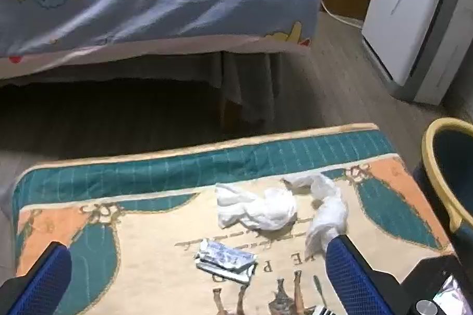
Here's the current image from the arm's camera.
Find a crumpled silver foil blister pack and give the pixel.

x=225, y=261

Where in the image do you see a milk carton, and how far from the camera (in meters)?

No milk carton in view, so I can't say.

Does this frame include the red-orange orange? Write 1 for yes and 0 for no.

0

